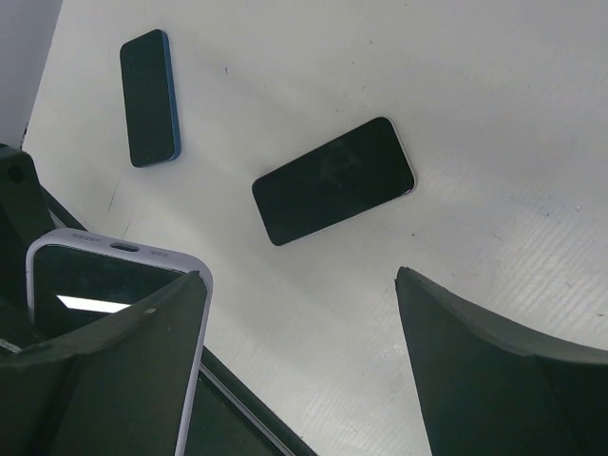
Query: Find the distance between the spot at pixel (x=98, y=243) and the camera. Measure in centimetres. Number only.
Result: 15.4
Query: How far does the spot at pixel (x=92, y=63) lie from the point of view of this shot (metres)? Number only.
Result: 0.458
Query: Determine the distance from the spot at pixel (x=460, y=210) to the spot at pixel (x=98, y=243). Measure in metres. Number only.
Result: 0.248
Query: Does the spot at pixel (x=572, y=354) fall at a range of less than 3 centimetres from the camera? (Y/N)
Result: N
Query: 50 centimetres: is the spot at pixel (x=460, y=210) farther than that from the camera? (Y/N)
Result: N
